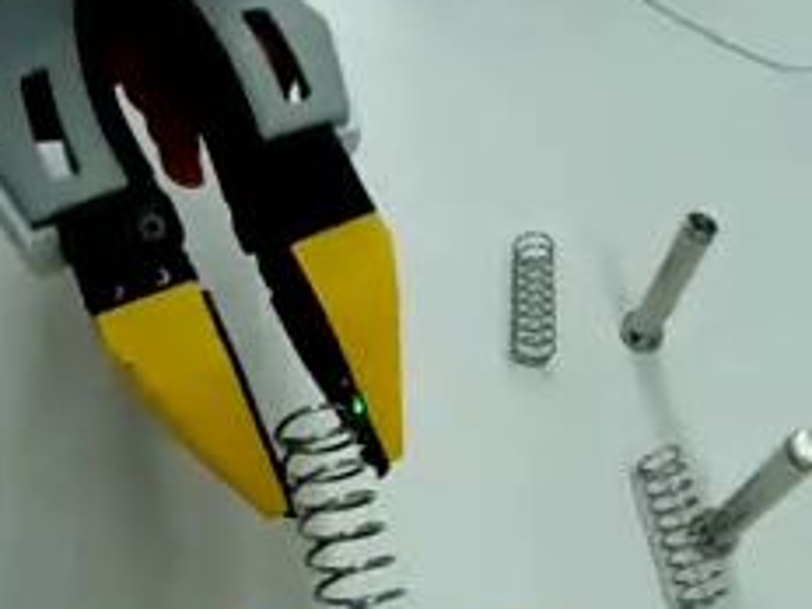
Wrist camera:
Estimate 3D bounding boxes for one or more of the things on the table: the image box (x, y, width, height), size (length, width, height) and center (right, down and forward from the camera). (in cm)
1. silver metal rod: [620, 210, 98, 140]; [1.4, 1.1, 5.5]; [8.8, -0.5, 24.0] cm

